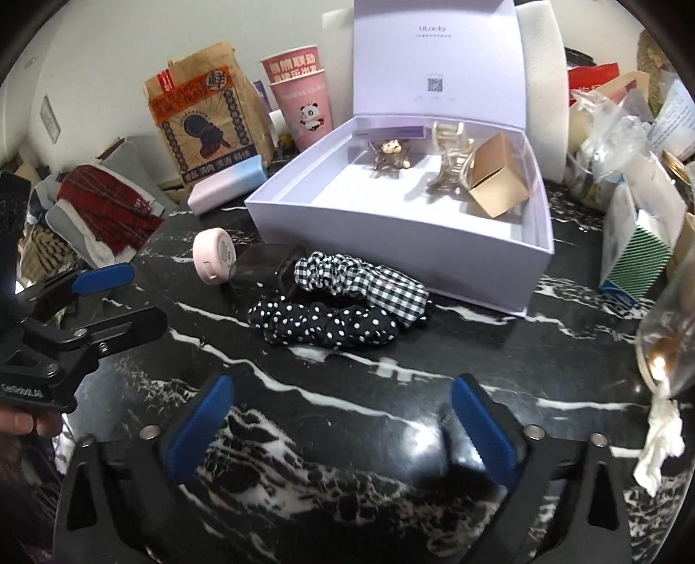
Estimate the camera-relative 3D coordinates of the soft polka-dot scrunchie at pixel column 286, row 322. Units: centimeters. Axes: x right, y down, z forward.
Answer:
(-3.6, 1.6, 16.5)
